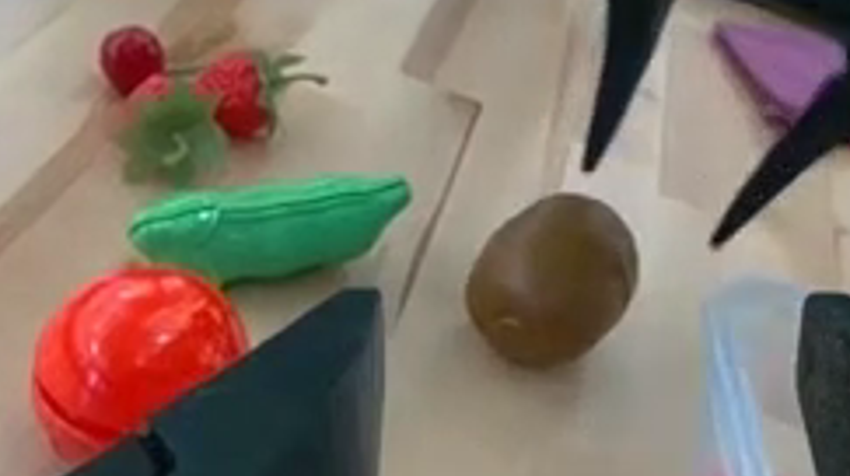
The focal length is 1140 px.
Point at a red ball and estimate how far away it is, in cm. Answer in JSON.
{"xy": [138, 341], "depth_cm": 28.1}
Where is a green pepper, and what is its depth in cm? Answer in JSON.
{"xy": [278, 229], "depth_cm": 36.4}
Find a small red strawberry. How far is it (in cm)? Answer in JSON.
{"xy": [127, 47], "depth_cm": 43.0}
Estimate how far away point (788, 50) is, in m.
0.70
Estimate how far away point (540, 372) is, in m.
0.38
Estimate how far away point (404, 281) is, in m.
0.40
